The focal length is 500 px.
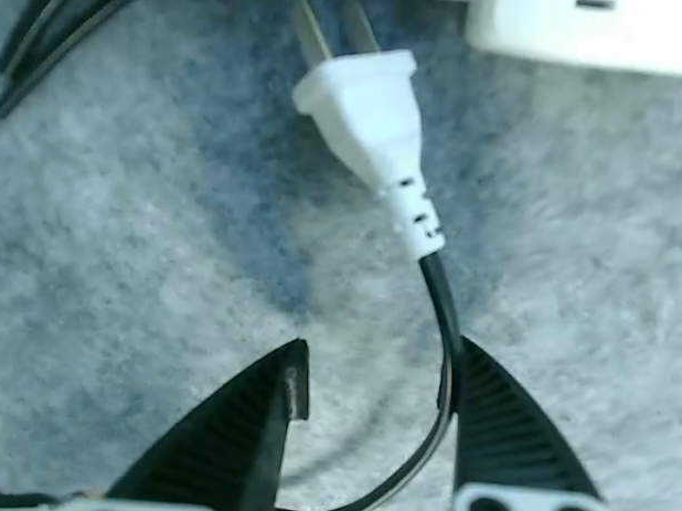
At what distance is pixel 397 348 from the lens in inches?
5.29

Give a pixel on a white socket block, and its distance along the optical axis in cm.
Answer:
(581,23), 8.7 cm

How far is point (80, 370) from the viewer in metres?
0.133

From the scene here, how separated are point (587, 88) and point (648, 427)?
0.335ft

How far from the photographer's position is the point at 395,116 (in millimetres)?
100

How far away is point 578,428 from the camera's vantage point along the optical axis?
14.6cm

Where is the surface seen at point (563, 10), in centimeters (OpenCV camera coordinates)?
(3.9, -4.3, 8.7)

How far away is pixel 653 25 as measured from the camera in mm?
86

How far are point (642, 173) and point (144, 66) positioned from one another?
116mm

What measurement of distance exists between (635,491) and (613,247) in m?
0.086

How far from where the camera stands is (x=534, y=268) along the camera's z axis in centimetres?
12.7

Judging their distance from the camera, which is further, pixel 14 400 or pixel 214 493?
pixel 14 400

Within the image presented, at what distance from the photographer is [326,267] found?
12.5 cm

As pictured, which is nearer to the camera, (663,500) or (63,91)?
(63,91)

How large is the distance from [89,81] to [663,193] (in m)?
0.135

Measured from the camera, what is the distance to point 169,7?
10.3 centimetres

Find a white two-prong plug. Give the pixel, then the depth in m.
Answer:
[365,100], 0.096 m

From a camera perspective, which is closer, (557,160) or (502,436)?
(502,436)

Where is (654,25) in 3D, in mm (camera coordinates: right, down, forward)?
(55, -40, 86)
